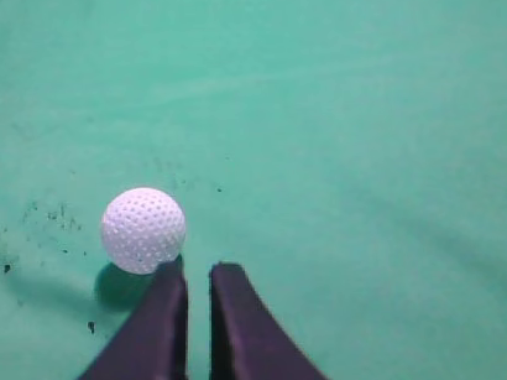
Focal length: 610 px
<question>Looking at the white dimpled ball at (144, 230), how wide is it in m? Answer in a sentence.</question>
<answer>The span of the white dimpled ball at (144, 230) from edge to edge is 0.038 meters.</answer>
